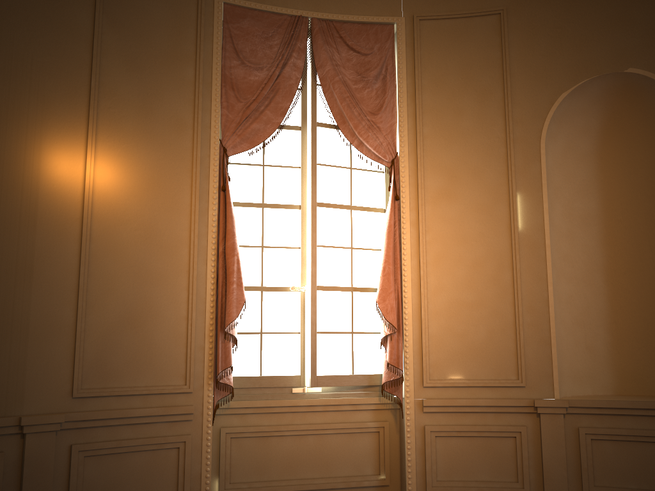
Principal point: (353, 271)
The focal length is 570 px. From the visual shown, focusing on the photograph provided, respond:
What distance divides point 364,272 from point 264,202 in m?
0.90

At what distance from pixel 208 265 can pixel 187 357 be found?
2.03ft

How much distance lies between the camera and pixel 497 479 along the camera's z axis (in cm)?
385

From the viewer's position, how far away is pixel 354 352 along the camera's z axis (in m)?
4.15

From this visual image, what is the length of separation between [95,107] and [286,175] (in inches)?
53.7

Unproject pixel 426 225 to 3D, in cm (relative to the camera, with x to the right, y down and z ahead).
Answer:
(53, -34, 414)

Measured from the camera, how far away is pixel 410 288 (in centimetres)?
408

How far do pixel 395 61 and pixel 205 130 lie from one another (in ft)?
5.34

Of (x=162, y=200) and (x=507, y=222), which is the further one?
(x=507, y=222)

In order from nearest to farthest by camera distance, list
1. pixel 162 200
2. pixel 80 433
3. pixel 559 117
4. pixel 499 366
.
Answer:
1. pixel 80 433
2. pixel 162 200
3. pixel 499 366
4. pixel 559 117

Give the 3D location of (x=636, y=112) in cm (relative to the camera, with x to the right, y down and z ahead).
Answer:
(208, -117, 417)

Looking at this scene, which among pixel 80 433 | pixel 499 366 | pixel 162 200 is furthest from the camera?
pixel 499 366

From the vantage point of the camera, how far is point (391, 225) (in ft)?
13.3

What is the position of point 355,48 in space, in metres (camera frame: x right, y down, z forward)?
(0.02, -1.69, 4.29)

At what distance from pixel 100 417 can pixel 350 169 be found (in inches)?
95.0

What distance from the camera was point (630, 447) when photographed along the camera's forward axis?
3650mm

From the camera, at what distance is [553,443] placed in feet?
12.3

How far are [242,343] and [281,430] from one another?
0.67m

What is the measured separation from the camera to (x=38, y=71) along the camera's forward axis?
3.35 meters

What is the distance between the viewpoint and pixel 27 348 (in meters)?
3.16

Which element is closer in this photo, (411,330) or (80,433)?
(80,433)

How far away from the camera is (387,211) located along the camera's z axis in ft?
13.5

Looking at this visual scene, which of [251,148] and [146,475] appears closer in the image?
[146,475]
